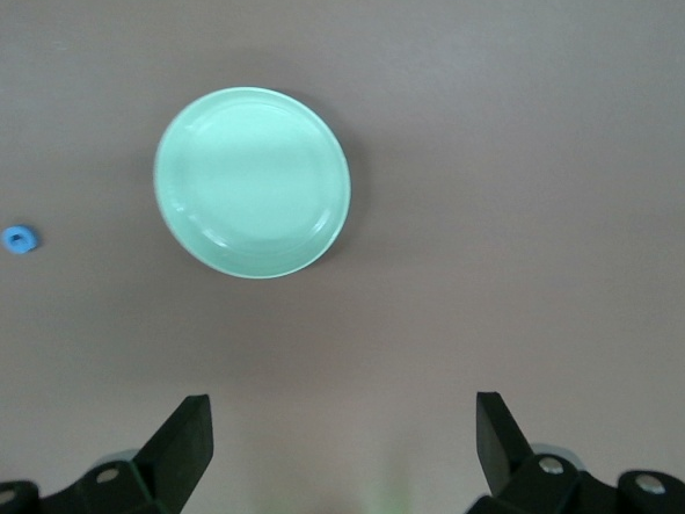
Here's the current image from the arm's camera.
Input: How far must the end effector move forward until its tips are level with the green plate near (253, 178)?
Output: 33 cm
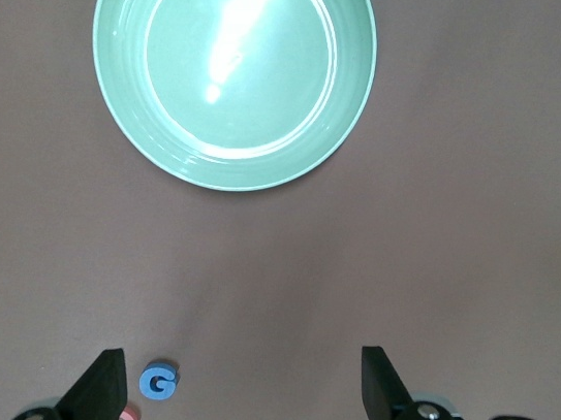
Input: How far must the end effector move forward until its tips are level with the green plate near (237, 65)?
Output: 16 cm
